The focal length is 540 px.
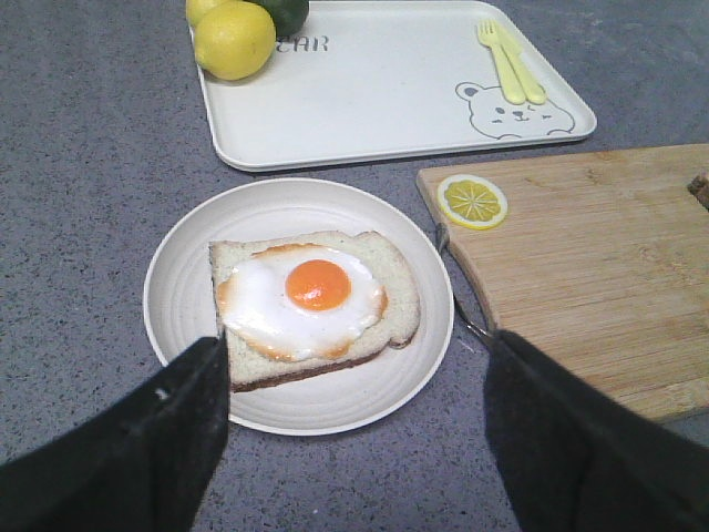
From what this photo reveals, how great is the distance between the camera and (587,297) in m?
0.395

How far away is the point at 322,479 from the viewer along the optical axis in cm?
30.4

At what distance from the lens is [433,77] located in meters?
0.584

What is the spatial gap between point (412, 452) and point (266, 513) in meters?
0.089

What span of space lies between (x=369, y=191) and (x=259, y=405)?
20.9cm

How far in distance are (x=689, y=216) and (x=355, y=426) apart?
0.352 meters

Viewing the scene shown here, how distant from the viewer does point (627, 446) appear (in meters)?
0.071

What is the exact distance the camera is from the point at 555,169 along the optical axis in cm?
48.7

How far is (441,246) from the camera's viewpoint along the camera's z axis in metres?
0.419

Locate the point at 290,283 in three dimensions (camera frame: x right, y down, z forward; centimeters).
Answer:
(-4.2, 2.7, 35.2)

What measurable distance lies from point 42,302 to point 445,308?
10.23 inches

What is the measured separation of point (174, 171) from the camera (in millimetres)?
442

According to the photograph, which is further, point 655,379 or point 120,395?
point 655,379

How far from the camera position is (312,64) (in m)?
0.567

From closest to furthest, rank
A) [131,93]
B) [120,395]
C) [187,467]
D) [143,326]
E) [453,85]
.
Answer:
[187,467]
[120,395]
[143,326]
[131,93]
[453,85]

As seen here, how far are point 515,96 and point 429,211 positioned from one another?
0.649ft

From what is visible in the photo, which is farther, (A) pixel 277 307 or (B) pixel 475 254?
(B) pixel 475 254

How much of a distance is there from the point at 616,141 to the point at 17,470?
23.30 inches

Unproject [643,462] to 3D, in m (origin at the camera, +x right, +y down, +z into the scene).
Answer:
(0.036, 0.027, 0.068)

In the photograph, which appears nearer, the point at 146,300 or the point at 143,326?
the point at 146,300

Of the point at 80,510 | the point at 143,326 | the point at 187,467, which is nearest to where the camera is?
the point at 80,510

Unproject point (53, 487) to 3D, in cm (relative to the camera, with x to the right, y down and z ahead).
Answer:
(-3.5, 2.8, 6.3)

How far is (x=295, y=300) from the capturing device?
0.345m
